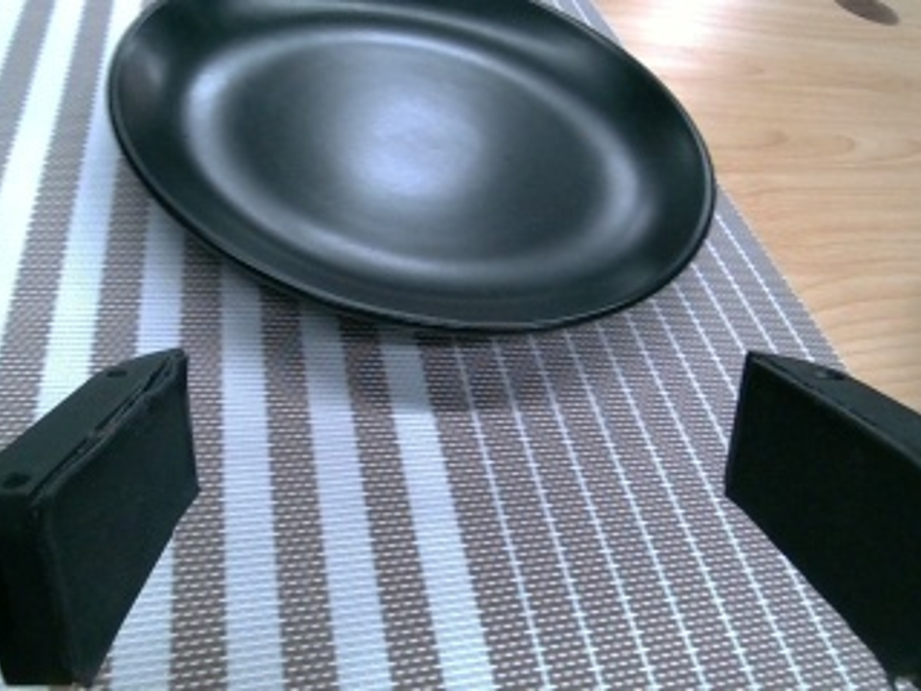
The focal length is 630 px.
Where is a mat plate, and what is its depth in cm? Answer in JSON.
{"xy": [407, 154], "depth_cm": 24.1}
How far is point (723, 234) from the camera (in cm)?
24.9
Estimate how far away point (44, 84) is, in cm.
22.7
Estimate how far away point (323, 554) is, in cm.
14.6
